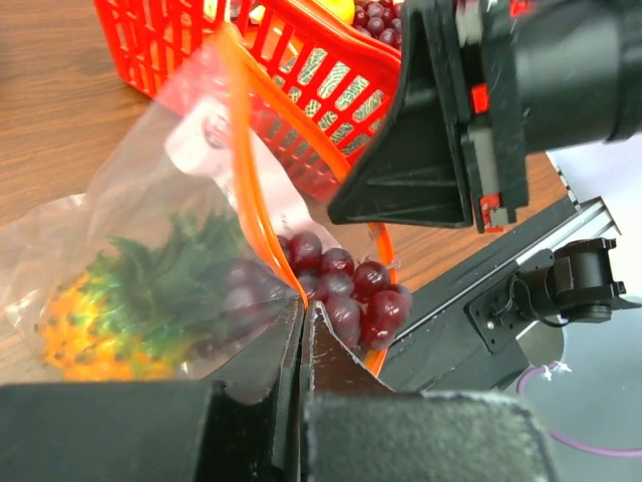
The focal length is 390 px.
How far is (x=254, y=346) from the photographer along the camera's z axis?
0.317 ft

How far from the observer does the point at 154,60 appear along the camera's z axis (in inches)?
13.68

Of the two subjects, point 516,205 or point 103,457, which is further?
point 516,205

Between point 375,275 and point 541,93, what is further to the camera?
point 375,275

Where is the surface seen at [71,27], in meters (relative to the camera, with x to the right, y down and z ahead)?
(-0.260, -0.220, 0.393)

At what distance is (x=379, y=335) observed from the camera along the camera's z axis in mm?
195

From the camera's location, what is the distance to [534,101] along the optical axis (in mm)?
139

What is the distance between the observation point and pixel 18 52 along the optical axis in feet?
1.202

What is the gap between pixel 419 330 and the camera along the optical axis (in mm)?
462

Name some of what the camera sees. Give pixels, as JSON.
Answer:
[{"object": "clear zip-top bag", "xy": [120, 206]}, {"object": "small white label", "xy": [191, 149]}]

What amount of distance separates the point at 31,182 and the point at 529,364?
59.3 cm

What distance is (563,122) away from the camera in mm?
142

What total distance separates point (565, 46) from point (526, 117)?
25 mm

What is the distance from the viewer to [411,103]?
0.159 m

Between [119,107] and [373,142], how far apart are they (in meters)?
0.324

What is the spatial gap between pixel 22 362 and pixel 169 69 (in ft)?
0.877

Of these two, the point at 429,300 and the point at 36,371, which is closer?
the point at 36,371

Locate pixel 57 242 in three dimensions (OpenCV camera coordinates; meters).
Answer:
(-0.229, -0.002, 0.328)
